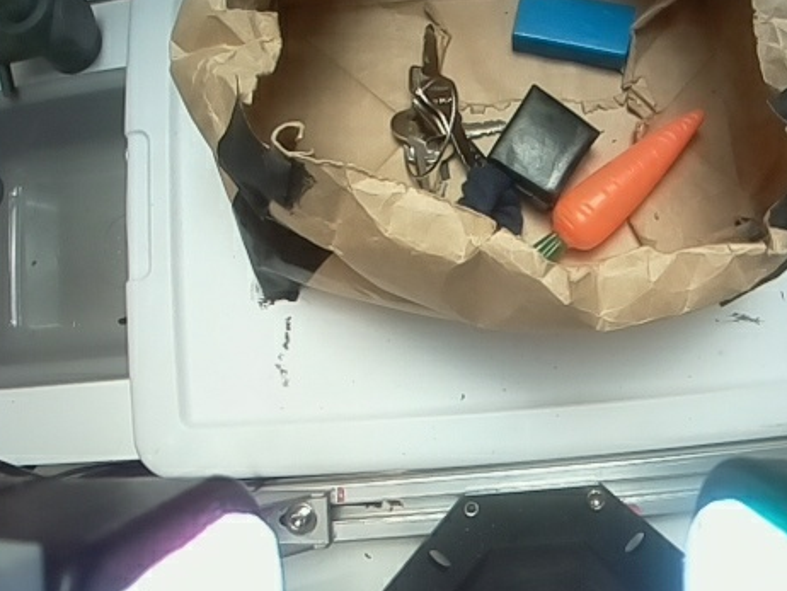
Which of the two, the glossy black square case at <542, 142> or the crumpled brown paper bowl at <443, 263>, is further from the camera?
The glossy black square case.
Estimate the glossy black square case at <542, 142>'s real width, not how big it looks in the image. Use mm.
40 millimetres.
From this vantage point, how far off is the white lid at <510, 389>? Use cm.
29.9 centimetres.
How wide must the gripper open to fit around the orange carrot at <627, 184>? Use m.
0.026 metres.
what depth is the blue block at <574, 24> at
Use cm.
29.2 centimetres.
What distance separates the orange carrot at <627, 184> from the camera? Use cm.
27.7 centimetres.
